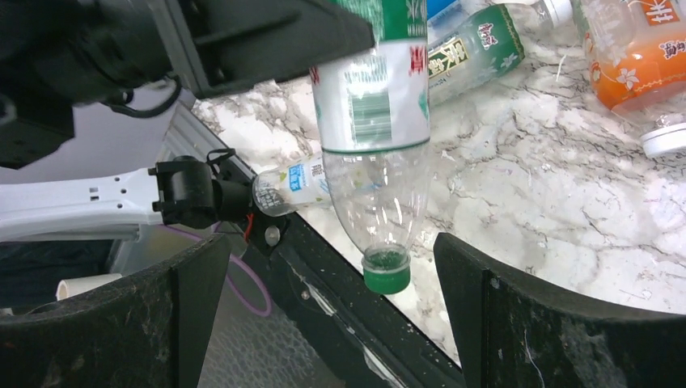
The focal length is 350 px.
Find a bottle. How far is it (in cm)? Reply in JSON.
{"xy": [370, 86], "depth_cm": 17.2}
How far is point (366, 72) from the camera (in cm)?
16.9
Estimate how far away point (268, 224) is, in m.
0.53
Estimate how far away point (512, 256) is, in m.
0.34
